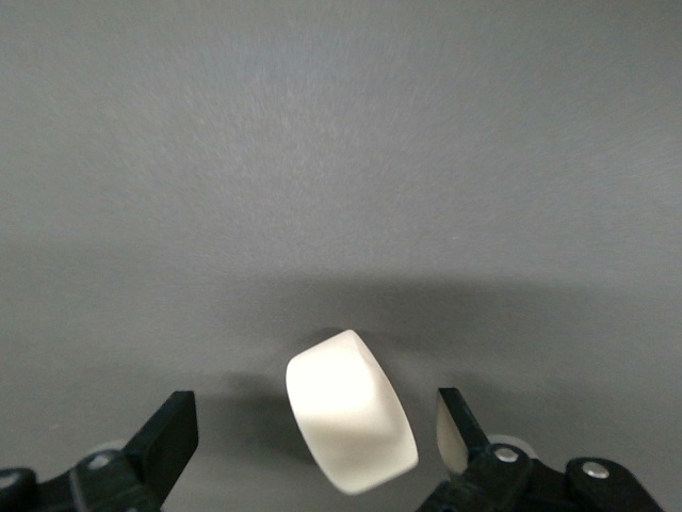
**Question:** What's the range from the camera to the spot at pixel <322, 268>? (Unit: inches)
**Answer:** Roughly 7.2 in from the viewpoint.

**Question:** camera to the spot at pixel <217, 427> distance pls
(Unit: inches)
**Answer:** It's about 7.6 in away.

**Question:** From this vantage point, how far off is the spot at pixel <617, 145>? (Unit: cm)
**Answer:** Around 17.6 cm.

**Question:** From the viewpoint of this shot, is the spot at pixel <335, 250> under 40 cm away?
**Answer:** yes

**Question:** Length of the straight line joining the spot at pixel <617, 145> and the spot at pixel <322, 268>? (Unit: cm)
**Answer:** Around 13.8 cm.

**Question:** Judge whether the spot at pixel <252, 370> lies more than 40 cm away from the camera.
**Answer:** no

